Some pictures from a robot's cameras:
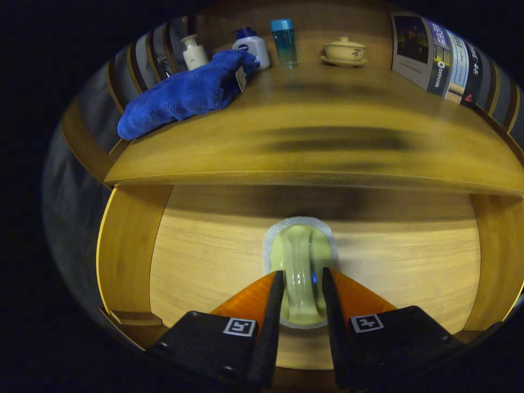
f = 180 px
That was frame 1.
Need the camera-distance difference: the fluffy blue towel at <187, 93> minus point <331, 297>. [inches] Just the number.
2.0
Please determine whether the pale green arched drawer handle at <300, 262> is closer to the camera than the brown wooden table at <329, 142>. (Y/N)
N.
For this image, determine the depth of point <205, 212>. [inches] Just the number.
10.2
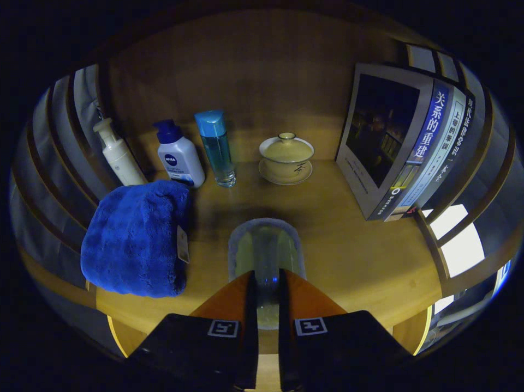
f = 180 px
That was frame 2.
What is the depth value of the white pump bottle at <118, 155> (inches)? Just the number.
9.2
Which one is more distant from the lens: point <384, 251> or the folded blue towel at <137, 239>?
point <384, 251>
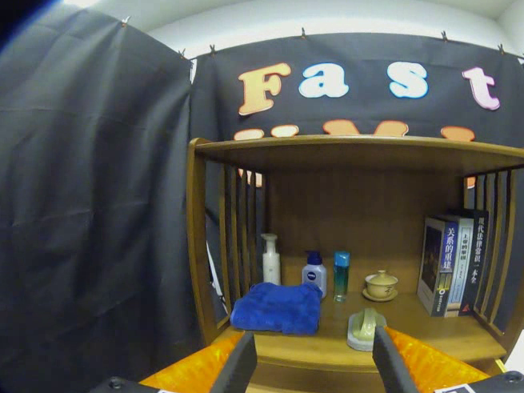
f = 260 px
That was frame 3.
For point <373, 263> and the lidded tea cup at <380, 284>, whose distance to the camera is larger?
point <373, 263>
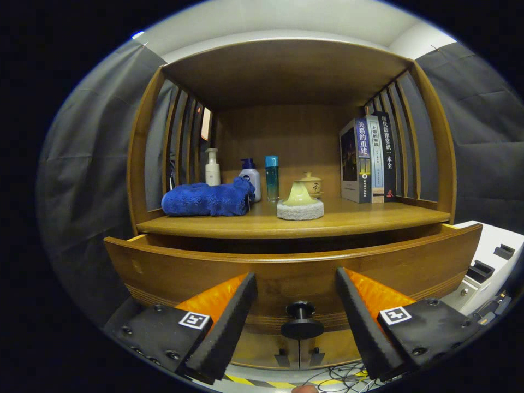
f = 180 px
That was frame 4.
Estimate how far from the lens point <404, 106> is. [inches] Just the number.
11.0
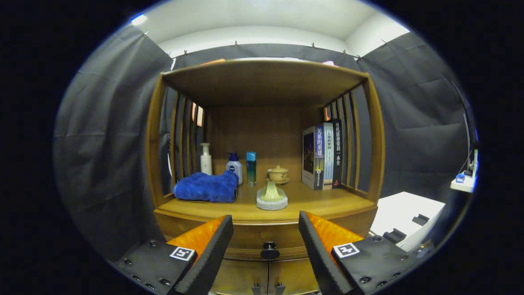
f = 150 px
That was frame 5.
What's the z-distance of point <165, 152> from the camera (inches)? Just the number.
42.0
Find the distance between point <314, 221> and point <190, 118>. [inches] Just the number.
21.6
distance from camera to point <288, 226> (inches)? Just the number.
10.4
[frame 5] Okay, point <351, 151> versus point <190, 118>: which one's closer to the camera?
point <351, 151>
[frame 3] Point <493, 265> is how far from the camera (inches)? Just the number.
14.4
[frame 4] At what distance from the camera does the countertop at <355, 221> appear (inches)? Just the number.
9.5
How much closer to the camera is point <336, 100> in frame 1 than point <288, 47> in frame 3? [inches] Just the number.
47.6
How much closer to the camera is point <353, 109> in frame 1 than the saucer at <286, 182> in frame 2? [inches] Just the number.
7.2
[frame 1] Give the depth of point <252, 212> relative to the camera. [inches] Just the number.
9.4
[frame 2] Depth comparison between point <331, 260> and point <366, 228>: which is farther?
point <366, 228>
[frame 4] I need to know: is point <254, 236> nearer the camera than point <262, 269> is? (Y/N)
N.
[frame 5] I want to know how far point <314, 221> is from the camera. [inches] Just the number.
4.4
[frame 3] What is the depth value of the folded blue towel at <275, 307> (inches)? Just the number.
19.0
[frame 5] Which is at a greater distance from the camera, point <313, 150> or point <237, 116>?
point <237, 116>
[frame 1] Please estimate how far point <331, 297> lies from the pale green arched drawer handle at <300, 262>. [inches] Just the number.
2.0
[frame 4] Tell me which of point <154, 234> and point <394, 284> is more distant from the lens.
point <154, 234>
